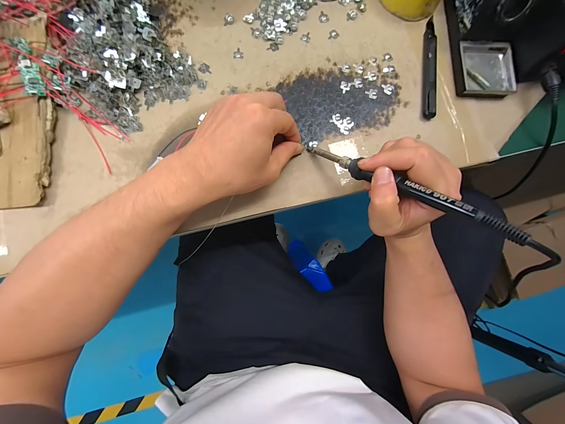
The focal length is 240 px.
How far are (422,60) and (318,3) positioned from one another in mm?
155

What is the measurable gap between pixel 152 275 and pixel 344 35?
3.601ft

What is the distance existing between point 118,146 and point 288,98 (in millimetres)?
209

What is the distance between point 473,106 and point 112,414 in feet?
4.57

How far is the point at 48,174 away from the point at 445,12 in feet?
1.76

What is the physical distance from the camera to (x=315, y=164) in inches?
11.40

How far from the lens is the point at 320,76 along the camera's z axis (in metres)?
0.30

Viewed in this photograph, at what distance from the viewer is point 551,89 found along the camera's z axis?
286 mm

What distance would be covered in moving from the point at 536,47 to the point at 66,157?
564 mm

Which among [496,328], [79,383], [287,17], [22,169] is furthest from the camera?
[79,383]

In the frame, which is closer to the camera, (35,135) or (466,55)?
(35,135)

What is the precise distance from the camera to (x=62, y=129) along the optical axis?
276 millimetres

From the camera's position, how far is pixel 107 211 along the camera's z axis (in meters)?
0.20

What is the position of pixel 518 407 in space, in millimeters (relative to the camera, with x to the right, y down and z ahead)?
(765, 634, 776)

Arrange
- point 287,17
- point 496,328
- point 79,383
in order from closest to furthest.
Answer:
point 287,17 < point 496,328 < point 79,383

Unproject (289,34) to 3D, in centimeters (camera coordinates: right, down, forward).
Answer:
(0.9, -22.8, 30.8)

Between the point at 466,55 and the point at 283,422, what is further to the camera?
the point at 466,55

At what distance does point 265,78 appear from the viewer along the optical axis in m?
0.30

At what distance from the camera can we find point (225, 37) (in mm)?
304

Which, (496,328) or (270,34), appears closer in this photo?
(270,34)

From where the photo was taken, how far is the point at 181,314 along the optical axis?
41.3cm

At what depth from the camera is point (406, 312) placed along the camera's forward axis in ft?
0.98

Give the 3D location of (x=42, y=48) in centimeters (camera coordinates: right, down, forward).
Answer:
(-27.2, -18.6, 27.1)
